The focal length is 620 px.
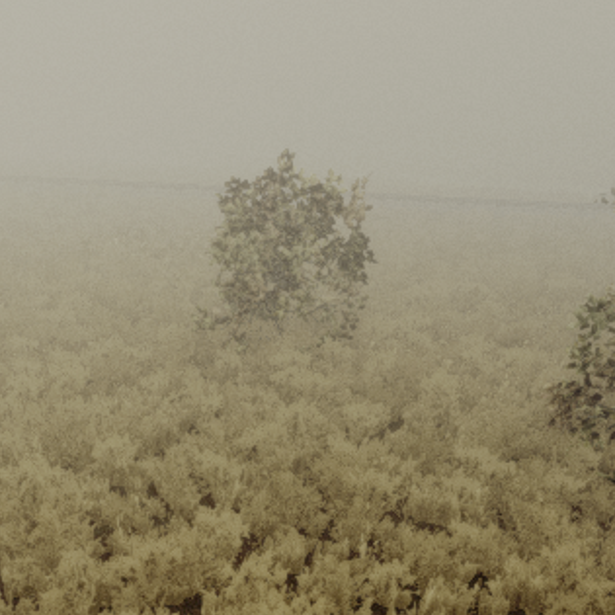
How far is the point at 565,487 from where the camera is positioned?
687 cm

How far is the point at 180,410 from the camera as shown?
823 cm

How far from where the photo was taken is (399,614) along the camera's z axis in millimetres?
5255

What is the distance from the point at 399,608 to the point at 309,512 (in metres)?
1.27

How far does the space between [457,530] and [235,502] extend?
2326mm

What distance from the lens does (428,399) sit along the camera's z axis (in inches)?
356

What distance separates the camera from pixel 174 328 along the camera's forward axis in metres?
10.7

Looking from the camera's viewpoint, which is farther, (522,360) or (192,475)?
(522,360)

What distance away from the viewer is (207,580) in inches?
197

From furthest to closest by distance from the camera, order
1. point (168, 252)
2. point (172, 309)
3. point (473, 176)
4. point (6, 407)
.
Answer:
point (473, 176) → point (168, 252) → point (172, 309) → point (6, 407)

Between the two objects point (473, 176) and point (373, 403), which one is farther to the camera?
point (473, 176)

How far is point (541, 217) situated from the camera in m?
34.8

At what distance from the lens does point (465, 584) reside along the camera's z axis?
5.49 meters

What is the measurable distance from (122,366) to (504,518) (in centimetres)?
580

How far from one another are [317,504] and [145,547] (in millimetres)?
2000

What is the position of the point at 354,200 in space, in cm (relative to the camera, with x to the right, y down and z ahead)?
(66, -160, 1066)

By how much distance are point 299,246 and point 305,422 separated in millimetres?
3283

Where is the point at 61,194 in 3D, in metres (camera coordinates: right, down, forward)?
(-12.15, -5.40, 30.83)

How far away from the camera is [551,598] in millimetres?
5087

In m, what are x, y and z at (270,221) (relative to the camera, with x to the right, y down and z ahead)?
(-0.67, -1.32, 10.67)

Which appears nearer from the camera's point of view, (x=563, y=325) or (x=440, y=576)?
(x=440, y=576)

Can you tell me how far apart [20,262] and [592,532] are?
15.1m

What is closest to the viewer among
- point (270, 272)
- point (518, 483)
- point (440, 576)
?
point (440, 576)
